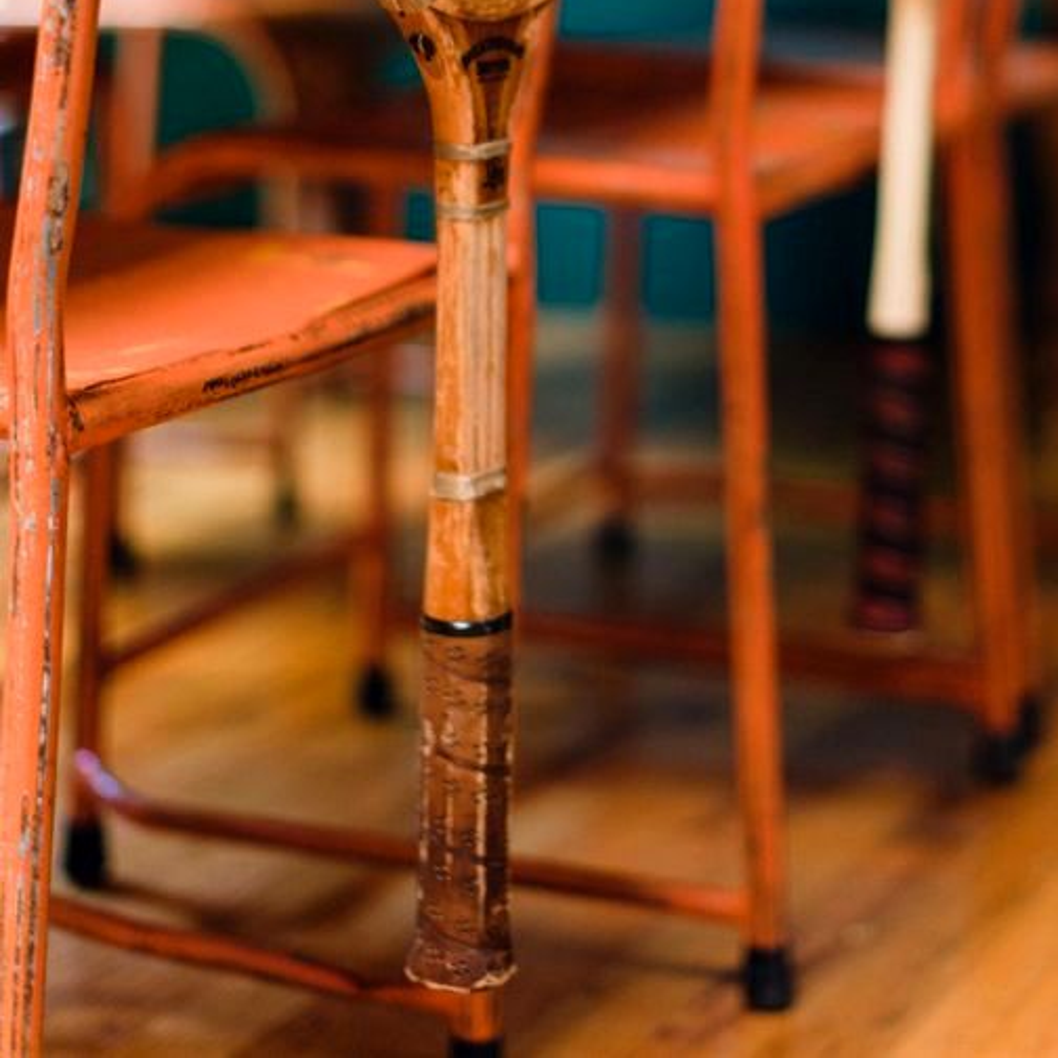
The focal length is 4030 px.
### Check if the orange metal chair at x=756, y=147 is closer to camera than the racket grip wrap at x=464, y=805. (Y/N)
N

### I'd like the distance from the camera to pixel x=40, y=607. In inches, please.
Pixel x=40, y=607 sits about 57.2 inches away.

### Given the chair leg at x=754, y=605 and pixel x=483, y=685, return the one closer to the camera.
Pixel x=483, y=685 is nearer.

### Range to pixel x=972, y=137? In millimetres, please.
Its depth is about 2182 millimetres.

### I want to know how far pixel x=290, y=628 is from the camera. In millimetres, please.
It's 2415 millimetres away.

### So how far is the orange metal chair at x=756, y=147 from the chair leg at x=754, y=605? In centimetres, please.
approx 23.3 centimetres

